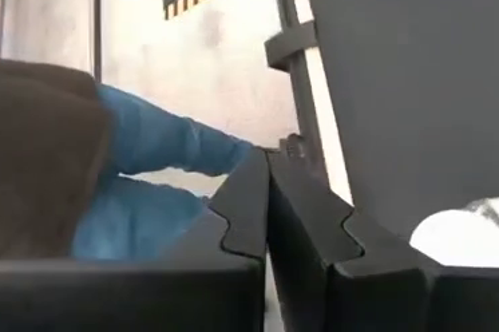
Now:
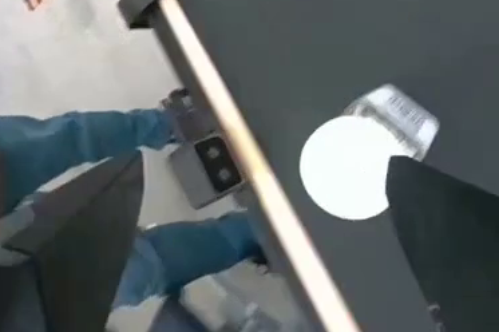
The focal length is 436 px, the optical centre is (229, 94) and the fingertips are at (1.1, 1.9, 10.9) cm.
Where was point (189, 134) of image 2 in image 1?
[296, 176]
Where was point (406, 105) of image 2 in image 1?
out of view
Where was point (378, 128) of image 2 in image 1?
out of view
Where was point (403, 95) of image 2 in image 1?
out of view
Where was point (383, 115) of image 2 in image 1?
out of view
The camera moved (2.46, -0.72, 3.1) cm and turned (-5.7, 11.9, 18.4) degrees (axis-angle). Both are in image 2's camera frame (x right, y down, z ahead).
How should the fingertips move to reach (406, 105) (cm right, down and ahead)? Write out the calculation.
Match in image 1: out of view, so can't triangulate
Depth ~ 24.5 cm
Right of the camera = (x - centre x) * depth / focal length = (406 - 229) * 24.5 / 436 = 9.9 cm
Down from the camera = (y - centre y) * depth / focal length = (105 - 94) * 24.5 / 436 = 0.6 cm
Offset = (right, down, depth) - fingertips = (9.9, 0.6, 24.5) - (1.1, 1.9, 10.9) = (8.8, -1.3, 13.6) cm
Between the fingers? no
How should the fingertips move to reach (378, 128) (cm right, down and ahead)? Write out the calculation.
Match in image 1: out of view, so can't triangulate
Depth ~ 18.9 cm
Right of the camera = (x - centre x) * depth / focal length = (378 - 229) * 18.9 / 436 = 6.5 cm
Down from the camera = (y - centre y) * depth / focal length = (128 - 94) * 18.9 / 436 = 1.5 cm
Offset = (right, down, depth) - fingertips = (6.5, 1.5, 18.9) - (1.1, 1.9, 10.9) = (5.4, -0.4, 8.0) cm
Between the fingers? no
